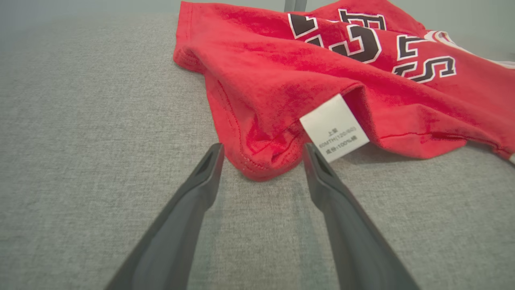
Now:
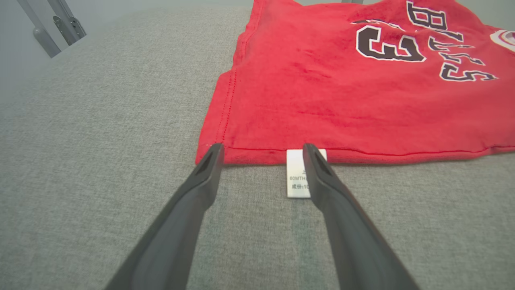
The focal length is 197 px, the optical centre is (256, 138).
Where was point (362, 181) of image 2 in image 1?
[289, 259]
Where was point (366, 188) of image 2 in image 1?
[294, 268]
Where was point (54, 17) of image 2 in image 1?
out of view
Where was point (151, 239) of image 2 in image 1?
on the gripper
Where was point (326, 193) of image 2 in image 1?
on the gripper
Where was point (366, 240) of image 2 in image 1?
on the gripper
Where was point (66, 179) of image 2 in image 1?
out of view
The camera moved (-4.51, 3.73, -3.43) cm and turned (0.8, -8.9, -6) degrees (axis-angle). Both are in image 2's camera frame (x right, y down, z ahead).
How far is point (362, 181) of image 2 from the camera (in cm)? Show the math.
Same point in image 1: (289, 259)
Lens distortion: small
Without the rotation = (289, 259) rotated by (-0.8, 8.9, 6) degrees = (308, 272)
Disparity in y = 272 − 181 = 91 px
Pixels from centre = 272 − 138 = 134 px
Depth = (focal length × move down − pixels from centre × move ahead) ÷ disparity = (197 × 3.73 − 134 × (-3.43)) ÷ 91 = (734.81 − (-459.62)) ÷ 91 = 1194.43 ÷ 91 = 13.1 cm
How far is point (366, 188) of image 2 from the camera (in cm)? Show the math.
Same point in image 1: (294, 268)
Lens distortion: small
Without the rotation = (294, 268) rotated by (-0.8, 8.9, 6) degrees = (313, 282)
Disparity in y = 282 − 188 = 94 px
Pixels from centre = 282 − 138 = 144 px
Depth = (focal length × move down − pixels from centre × move ahead) ÷ disparity = (197 × 3.73 − 144 × (-3.43)) ÷ 94 = (734.81 − (-493.92)) ÷ 94 = 1228.73 ÷ 94 = 13.1 cm
